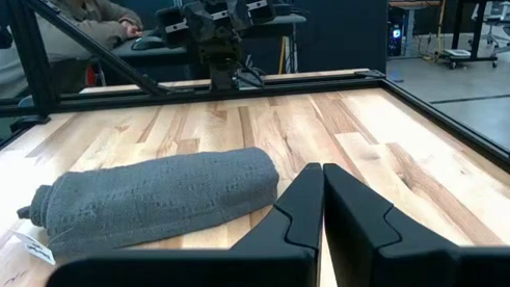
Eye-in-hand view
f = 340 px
The real-world length of the cloth at (159,199) comes to approximately 24.2 centimeters.
The vector from the small white label at (36,249) to the cloth at (159,199) has a length of 12.0 centimeters.
The distance from the camera to the small white label at (36,249) comes out to 32.0 centimeters.
